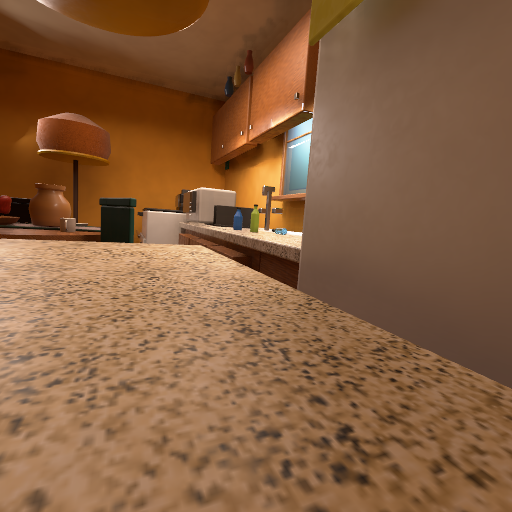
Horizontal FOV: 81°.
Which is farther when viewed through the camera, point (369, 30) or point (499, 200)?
point (369, 30)

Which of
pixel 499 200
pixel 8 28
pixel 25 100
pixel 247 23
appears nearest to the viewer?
pixel 499 200

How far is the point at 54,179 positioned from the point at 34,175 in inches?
9.59

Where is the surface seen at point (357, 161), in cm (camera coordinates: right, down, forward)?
(19.8, -18.5, 57.9)

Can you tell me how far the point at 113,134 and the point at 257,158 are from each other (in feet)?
7.728

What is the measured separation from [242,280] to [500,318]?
356mm

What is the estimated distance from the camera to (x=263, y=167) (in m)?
3.851

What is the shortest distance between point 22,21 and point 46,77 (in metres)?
0.910

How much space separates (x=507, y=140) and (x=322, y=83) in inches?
17.82

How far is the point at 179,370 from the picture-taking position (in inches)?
7.95

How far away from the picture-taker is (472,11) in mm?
389

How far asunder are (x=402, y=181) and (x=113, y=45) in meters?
4.517

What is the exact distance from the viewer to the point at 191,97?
16.256 ft

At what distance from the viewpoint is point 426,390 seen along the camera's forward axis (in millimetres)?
199

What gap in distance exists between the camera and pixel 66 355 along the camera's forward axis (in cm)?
21.1

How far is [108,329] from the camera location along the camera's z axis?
26.2 centimetres

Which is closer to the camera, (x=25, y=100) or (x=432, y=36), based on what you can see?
(x=432, y=36)

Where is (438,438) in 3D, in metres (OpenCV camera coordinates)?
(0.094, 0.094, 0.153)

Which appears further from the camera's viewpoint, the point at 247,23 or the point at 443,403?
the point at 247,23

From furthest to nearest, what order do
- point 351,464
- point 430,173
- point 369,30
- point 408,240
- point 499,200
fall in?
point 369,30
point 408,240
point 430,173
point 499,200
point 351,464

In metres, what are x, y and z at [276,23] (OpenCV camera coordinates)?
(0.211, -2.392, 3.048)

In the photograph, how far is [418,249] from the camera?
1.490 feet

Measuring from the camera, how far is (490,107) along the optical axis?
367mm
